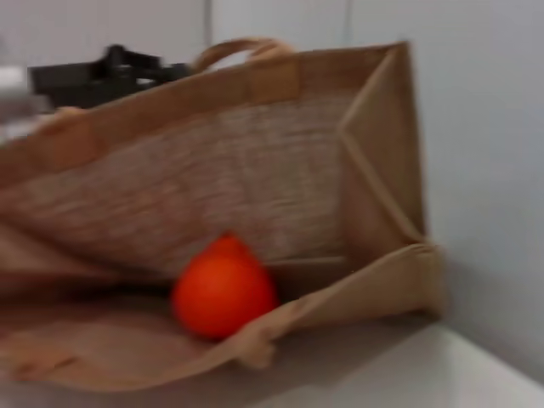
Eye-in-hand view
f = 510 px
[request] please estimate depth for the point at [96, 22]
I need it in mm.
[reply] I'd estimate 853 mm.
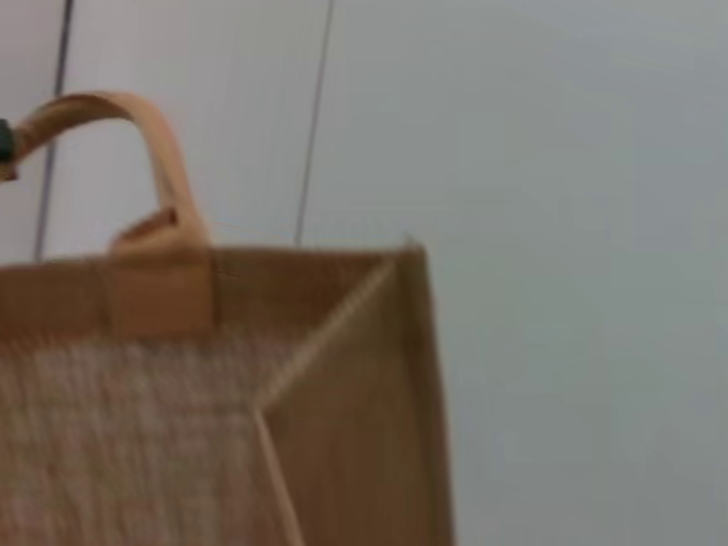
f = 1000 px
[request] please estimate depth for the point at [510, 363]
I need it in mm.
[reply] I'd estimate 488 mm.
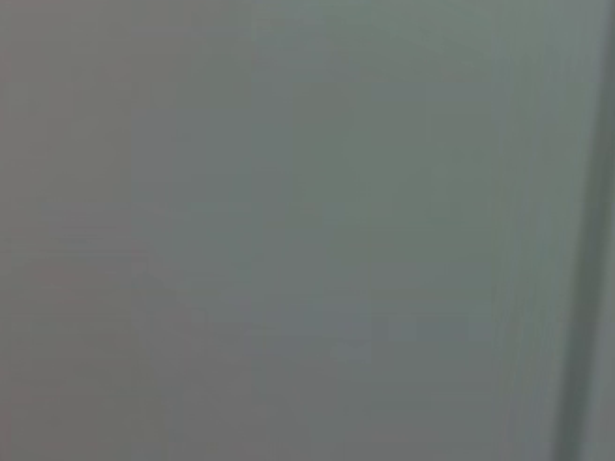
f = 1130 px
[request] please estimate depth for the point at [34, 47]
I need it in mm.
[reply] I'd estimate 522 mm.
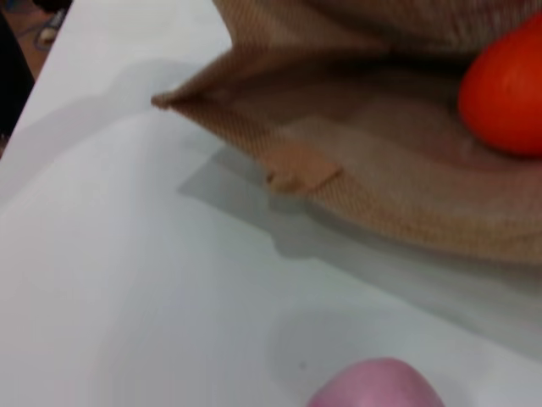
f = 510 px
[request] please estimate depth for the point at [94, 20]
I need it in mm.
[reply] I'd estimate 578 mm.
